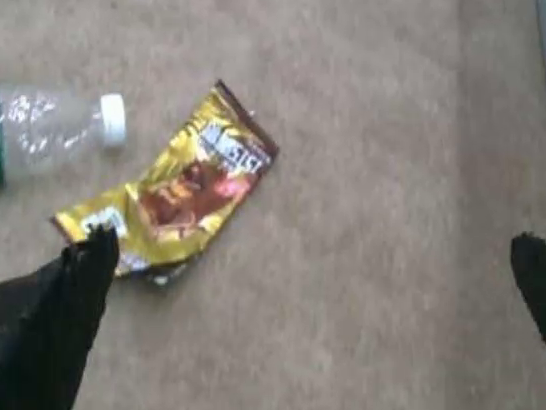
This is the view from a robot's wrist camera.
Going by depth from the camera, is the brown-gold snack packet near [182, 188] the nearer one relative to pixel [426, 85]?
Yes.
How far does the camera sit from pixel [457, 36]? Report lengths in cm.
65.6 cm.
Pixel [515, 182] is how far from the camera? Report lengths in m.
0.506 m.
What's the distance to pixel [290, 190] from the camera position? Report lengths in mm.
446 mm.
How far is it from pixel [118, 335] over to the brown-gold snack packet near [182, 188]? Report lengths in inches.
4.4 in.
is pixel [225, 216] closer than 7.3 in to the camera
No.
